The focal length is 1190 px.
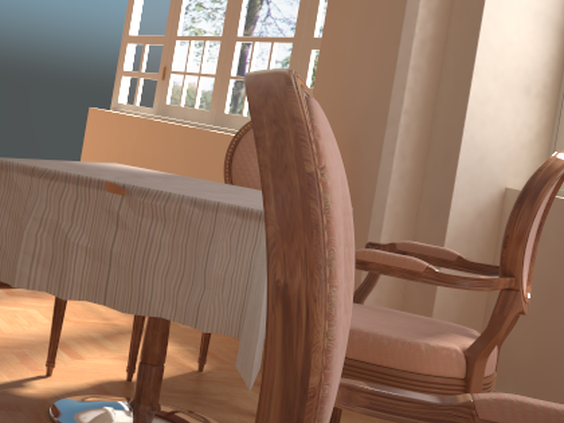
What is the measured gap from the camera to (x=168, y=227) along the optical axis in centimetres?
286

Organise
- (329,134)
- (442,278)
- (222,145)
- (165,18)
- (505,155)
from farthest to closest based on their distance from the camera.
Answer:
(165,18) → (222,145) → (505,155) → (442,278) → (329,134)

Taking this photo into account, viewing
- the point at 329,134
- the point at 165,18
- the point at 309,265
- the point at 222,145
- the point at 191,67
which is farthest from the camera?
the point at 165,18

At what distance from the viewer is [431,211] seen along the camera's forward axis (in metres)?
4.01

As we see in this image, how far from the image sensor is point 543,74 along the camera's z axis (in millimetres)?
4025

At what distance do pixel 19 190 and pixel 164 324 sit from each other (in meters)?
0.57

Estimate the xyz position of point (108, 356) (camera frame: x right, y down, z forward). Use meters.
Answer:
(-0.60, 0.50, 4.11)

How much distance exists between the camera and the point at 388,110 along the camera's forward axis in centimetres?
403

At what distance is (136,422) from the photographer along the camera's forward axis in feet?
10.4

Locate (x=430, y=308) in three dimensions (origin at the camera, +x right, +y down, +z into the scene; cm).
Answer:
(47, 31, 396)

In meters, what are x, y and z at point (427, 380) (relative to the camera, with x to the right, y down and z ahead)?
(0.33, 0.39, 2.86)

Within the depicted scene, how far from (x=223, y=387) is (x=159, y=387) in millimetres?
716

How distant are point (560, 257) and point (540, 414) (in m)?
2.48

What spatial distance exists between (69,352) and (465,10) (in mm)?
1755

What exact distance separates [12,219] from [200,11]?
157 inches

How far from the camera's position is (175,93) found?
6.97 m

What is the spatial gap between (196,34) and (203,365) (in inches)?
121

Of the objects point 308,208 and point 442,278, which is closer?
point 308,208

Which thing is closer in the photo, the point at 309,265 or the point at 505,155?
the point at 309,265

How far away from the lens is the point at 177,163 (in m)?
6.41

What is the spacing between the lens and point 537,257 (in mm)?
3845

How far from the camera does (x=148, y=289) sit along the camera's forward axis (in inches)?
113

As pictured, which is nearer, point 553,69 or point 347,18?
point 553,69
